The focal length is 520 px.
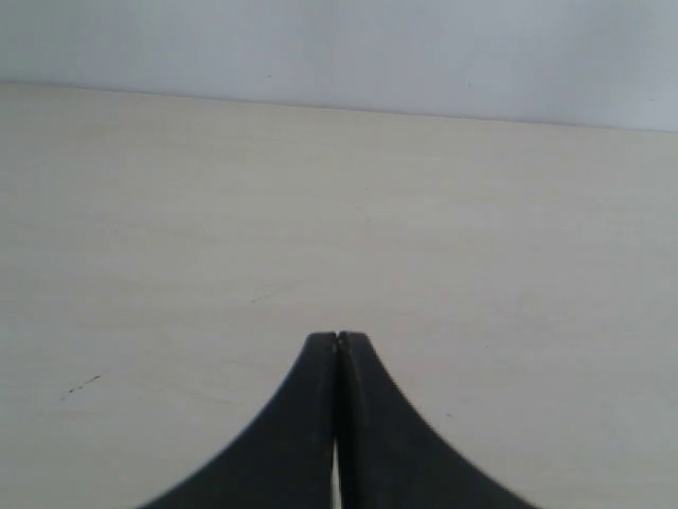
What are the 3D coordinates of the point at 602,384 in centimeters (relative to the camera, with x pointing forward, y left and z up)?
(34.4, -17.3, -10.0)

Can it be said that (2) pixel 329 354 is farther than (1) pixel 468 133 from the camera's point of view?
No

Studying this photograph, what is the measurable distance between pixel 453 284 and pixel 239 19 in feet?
1.248

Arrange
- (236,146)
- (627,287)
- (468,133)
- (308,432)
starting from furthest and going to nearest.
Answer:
(468,133)
(236,146)
(627,287)
(308,432)

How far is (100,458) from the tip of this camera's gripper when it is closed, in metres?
0.218

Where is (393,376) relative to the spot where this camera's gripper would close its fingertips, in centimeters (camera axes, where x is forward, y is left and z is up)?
(21.4, -3.4, -6.1)

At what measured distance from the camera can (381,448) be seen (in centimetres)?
7.2

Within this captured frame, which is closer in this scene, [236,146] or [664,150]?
[236,146]

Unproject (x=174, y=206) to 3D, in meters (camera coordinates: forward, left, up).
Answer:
(0.462, 0.144, 0.022)

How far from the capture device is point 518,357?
35.6cm

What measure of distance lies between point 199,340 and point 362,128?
0.365 metres

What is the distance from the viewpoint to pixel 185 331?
348mm

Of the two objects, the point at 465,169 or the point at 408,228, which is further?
the point at 465,169

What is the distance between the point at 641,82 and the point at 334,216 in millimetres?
469

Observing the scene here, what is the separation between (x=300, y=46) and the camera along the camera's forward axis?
0.605m

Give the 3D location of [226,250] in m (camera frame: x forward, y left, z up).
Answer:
(0.419, 0.089, -0.016)

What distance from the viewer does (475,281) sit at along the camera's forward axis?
41.6cm

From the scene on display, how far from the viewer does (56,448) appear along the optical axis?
278 millimetres

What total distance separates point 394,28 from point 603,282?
14.01 inches

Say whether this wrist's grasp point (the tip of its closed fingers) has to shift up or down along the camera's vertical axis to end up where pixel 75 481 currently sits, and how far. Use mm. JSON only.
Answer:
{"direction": "down", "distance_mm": 94}

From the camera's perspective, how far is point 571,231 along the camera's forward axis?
1.602 feet

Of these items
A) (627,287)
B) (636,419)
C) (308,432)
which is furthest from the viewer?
(627,287)

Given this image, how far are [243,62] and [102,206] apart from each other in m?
0.255

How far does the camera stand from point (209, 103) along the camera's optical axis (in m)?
0.642

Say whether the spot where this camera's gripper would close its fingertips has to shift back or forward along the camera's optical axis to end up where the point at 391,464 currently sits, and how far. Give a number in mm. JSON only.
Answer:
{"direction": "back", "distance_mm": 52}

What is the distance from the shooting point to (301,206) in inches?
18.90
